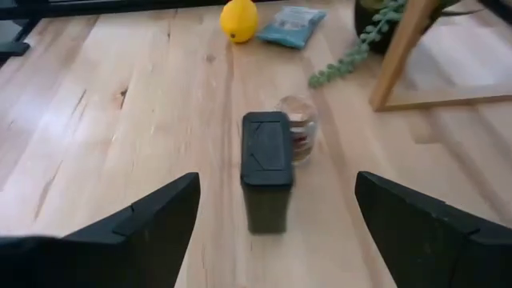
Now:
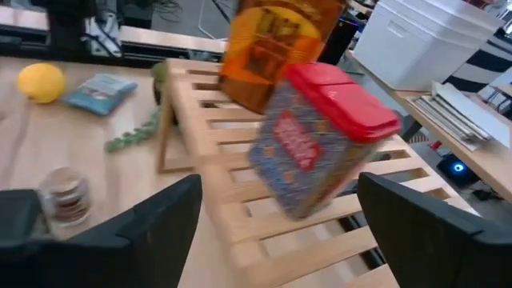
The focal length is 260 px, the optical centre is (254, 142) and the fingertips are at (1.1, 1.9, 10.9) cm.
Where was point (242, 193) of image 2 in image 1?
out of view
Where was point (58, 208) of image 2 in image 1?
[291, 142]
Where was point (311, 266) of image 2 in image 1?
out of view
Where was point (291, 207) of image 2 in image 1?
out of view
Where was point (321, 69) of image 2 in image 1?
out of view
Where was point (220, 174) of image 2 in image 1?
out of view
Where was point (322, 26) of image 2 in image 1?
out of view
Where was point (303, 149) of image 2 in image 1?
out of view
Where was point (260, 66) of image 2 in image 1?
out of view
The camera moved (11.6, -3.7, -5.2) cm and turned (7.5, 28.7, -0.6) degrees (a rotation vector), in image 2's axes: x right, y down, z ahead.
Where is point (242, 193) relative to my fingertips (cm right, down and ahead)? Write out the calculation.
Match in image 1: out of view, so can't triangulate
Estimated depth ≈ 17.3 cm
Right of the camera = (x - centre x) × depth / focal length = (242 - 254) × 17.3 / 260 = -0.8 cm
Down from the camera = (y - centre y) × depth / focal length = (193 - 142) × 17.3 / 260 = 3.4 cm
From the fingertips = (right, down, depth) - fingertips = (-0.8, 3.4, 17.3) - (1.1, 1.9, 10.9) = (-1.9, 1.5, 6.4) cm
Would the fingertips close on that exact spot? no
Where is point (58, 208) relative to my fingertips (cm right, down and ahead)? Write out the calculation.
Match in image 1: (291, 142)
Lens distortion: small
With the camera's turn undone = (291, 142) rotated by (-7.5, -28.7, 0.6) degrees = (156, 178)
Disparity in x = 156 - 58 = 98 px
Pixels from centre = 156 - 254 = -98 px
Depth = (focal length × move right - pixels from centre × move ahead) / disparity = (260 × 11.6 - (-98) × (-5.2)) / 98 = (3016 - 509.6) / 98 = 2506.4 / 98 = 25.6 cm
Right of the camera ≈ -19.7 cm
Down from the camera ≈ 6.6 cm
From the fingertips = (right, down, depth) - fingertips = (-19.7, 6.6, 25.6) - (1.1, 1.9, 10.9) = (-20.8, 4.7, 14.7) cm
Would the fingertips close on that exact spot? no
